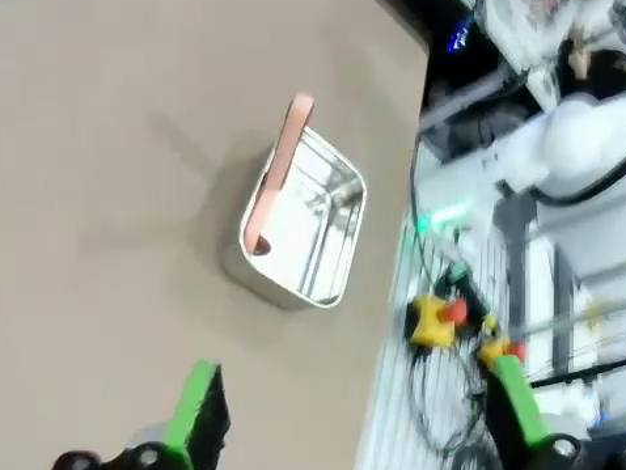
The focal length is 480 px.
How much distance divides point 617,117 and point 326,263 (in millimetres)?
567

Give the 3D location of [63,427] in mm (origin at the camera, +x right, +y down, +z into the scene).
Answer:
(-193, 145, 310)

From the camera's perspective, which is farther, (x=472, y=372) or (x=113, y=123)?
(x=472, y=372)

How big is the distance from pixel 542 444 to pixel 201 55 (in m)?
0.533

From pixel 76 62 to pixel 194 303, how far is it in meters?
0.264

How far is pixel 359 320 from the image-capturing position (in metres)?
0.552

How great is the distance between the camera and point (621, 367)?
2.028 ft

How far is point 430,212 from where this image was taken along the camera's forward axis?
959 mm

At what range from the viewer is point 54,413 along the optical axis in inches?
12.18

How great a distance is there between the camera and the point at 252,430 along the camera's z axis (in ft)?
1.360

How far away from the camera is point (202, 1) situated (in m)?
0.546

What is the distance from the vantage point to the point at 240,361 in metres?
0.434

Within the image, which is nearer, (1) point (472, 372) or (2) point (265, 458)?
(2) point (265, 458)

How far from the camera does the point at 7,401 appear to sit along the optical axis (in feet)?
0.945

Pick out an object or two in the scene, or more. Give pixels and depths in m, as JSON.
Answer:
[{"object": "pan", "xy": [305, 232], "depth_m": 0.541}]

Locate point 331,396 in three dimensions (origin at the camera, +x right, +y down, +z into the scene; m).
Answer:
(0.019, 0.171, 0.488)

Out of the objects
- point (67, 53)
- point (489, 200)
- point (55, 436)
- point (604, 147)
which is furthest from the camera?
point (489, 200)

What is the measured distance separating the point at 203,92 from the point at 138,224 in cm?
18.1
